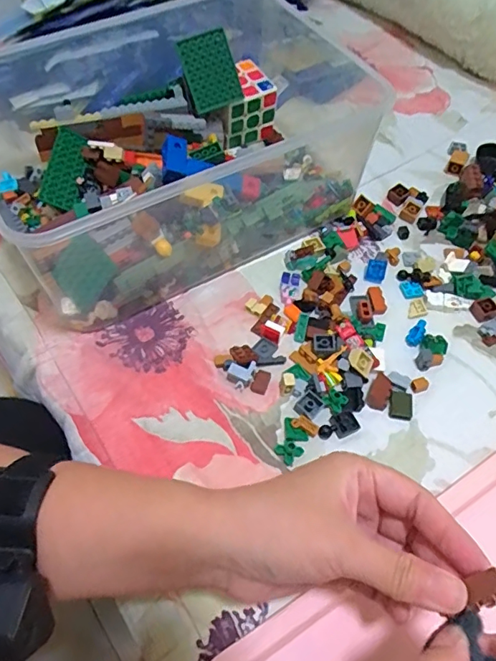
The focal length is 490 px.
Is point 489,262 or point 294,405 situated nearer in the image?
point 294,405

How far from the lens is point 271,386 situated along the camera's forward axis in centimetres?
36.7

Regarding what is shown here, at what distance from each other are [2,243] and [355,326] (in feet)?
1.050

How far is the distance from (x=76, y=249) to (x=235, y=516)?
25.5 centimetres

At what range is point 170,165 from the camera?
15.29 inches

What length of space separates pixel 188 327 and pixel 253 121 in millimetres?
245

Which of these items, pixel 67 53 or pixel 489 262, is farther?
pixel 67 53

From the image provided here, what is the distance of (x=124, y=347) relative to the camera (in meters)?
0.390

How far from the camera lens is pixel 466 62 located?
578mm

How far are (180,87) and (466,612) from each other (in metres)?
0.475

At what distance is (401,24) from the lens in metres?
0.615

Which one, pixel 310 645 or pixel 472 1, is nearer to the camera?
pixel 310 645

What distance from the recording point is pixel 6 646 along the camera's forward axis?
21.3 cm

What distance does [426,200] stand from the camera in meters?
0.486

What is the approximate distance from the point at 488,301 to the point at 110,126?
375 mm

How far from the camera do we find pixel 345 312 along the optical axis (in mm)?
412

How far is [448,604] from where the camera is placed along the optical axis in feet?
0.704

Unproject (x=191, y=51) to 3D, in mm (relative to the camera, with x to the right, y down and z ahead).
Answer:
(-52, -256, 453)

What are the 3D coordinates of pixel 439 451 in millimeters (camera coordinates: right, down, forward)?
(132, 84, 341)

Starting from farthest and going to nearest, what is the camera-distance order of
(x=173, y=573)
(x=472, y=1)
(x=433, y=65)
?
(x=433, y=65) > (x=472, y=1) > (x=173, y=573)

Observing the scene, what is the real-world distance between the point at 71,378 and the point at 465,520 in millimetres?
288

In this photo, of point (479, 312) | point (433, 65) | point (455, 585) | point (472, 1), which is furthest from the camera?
point (433, 65)

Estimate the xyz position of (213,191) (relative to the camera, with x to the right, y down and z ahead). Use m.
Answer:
(-0.028, -0.113, 0.398)
